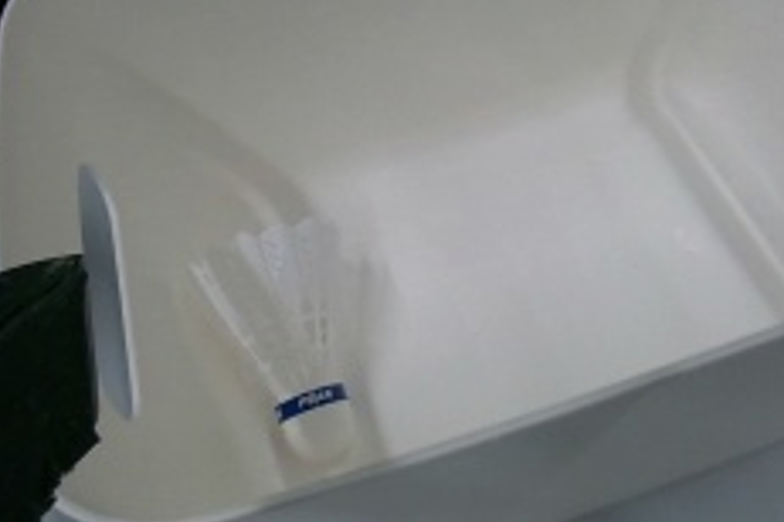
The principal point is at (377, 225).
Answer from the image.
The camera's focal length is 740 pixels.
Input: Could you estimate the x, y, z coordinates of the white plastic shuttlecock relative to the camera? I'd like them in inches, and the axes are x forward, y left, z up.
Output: (11.9, 1.6, -0.9)
